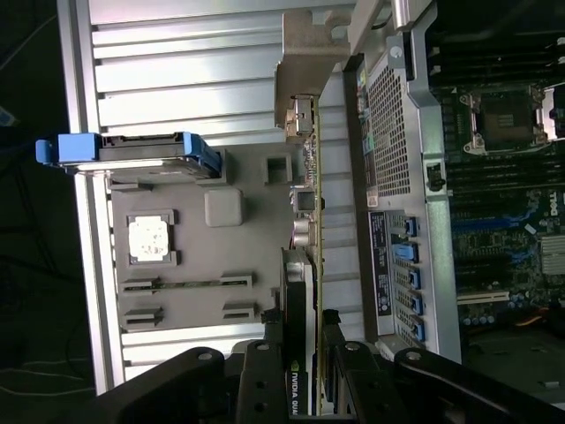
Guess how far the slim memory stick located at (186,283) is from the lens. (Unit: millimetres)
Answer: 402 mm.
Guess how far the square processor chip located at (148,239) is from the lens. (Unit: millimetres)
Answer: 391 mm.
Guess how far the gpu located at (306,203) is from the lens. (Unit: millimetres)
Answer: 154 mm.
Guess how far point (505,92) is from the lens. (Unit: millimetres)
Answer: 393 mm.
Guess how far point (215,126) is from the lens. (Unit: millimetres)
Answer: 412 mm.
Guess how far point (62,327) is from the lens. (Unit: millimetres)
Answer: 1254 mm.
